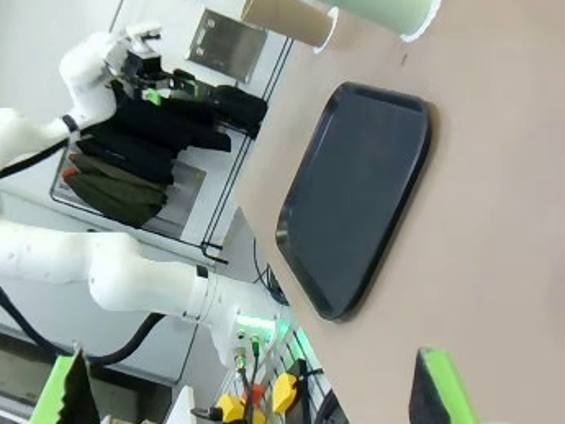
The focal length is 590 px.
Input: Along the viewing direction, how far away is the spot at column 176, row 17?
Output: 14.0 ft
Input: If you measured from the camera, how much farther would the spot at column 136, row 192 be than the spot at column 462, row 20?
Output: 11.7 ft
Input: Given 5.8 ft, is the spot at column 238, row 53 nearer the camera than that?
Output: no
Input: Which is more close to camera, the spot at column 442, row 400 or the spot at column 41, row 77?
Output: the spot at column 442, row 400
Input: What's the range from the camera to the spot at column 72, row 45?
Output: 13.7 ft
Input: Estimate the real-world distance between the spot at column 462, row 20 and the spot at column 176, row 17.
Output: 13.1 ft
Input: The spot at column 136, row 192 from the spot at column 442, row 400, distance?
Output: 13.8 ft
